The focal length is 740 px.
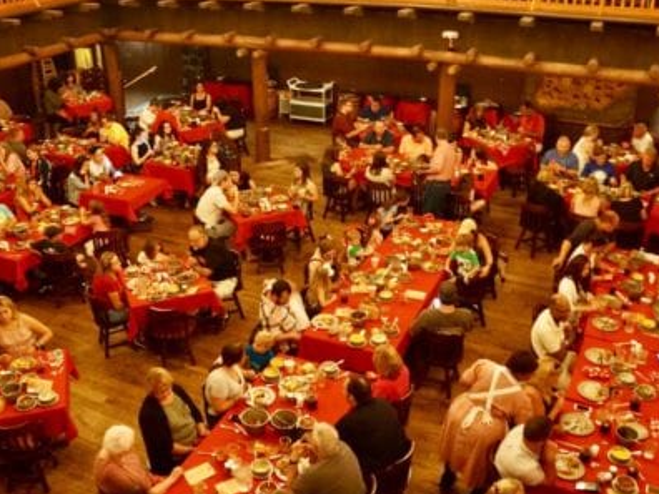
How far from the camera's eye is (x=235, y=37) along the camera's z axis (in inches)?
597

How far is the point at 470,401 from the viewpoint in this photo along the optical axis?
20.1ft

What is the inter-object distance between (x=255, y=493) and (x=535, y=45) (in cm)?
976

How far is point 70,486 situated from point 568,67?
9.98 metres

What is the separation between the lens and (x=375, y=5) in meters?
13.3

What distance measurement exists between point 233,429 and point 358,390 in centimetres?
124

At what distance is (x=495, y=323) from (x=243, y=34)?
8639 millimetres

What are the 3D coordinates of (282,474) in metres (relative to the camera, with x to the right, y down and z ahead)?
(-0.37, 1.79, 5.83)

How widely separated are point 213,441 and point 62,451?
236 centimetres

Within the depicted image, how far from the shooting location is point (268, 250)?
10.6 metres

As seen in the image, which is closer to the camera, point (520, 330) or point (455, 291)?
point (455, 291)

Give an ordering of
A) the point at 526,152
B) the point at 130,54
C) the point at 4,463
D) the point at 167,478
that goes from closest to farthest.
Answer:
the point at 167,478 < the point at 4,463 < the point at 526,152 < the point at 130,54

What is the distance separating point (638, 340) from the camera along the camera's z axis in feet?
24.7

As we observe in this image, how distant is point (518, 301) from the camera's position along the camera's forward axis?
33.8 ft

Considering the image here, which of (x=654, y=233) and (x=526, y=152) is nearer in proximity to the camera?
(x=654, y=233)

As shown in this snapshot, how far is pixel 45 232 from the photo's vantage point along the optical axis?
32.8 ft

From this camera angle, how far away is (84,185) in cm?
1178

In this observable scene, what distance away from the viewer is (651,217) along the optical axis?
34.7 ft

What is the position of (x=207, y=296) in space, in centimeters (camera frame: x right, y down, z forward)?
(-149, 61, 893)

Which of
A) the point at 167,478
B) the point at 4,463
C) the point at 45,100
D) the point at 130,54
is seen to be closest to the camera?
the point at 167,478

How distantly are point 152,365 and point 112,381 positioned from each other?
53 centimetres

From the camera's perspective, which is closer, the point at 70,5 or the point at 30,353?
the point at 30,353

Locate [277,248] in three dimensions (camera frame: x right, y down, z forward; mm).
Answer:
(-759, 22, 10607)
